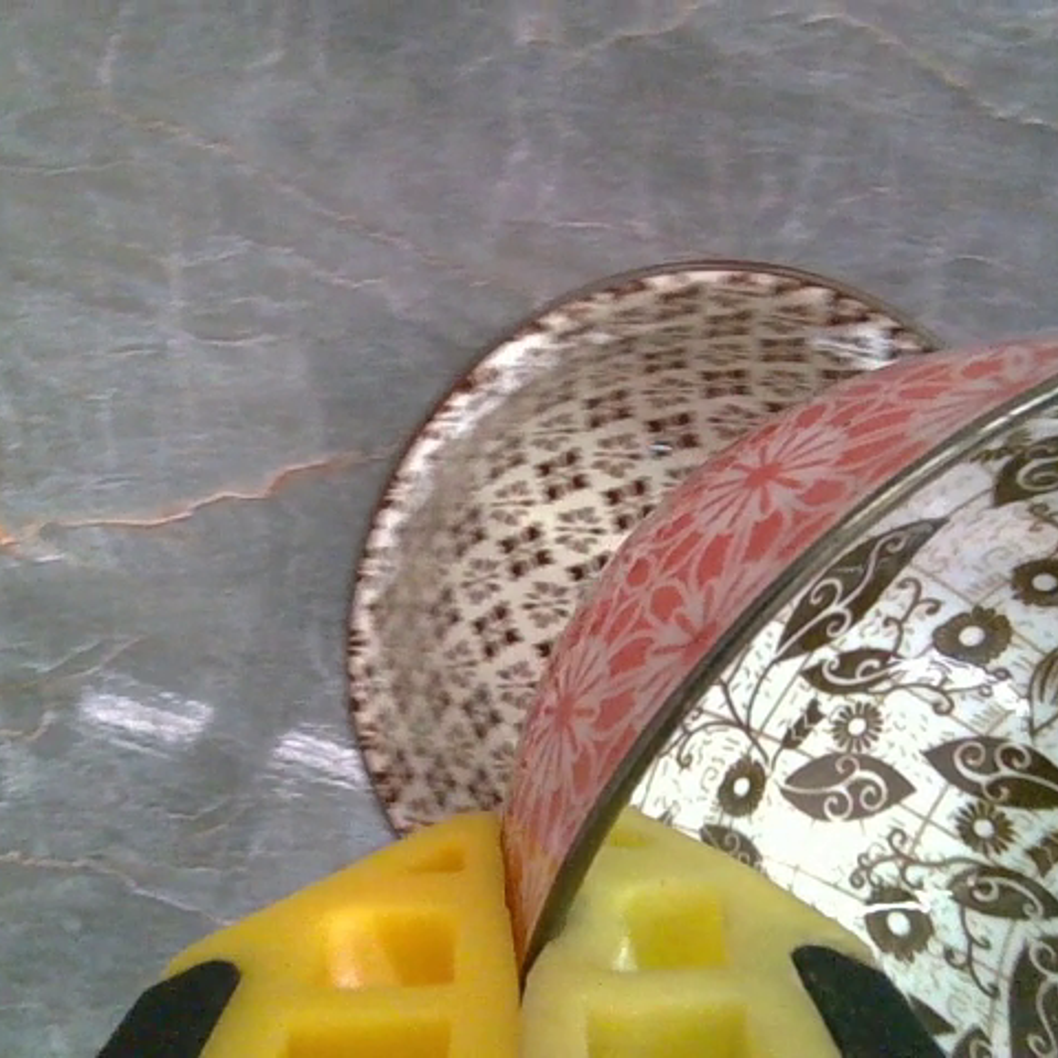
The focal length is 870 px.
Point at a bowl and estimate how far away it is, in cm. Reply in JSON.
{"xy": [580, 430], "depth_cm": 17.0}
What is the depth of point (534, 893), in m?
0.068
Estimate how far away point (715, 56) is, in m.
0.179
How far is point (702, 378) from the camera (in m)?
0.159
